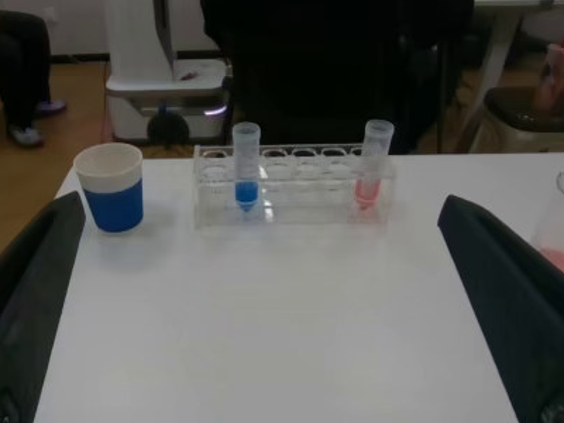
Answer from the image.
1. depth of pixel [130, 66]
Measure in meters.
Depth: 2.023 meters.
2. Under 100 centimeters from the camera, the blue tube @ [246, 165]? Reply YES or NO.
YES
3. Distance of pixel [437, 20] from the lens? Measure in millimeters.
Roughly 1081 millimeters from the viewpoint.
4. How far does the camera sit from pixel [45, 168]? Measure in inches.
Roughly 77.5 inches from the viewpoint.
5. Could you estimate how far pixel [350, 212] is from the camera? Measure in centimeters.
57.4 centimeters, roughly.
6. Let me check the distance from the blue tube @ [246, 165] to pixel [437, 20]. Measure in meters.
Around 0.785 meters.
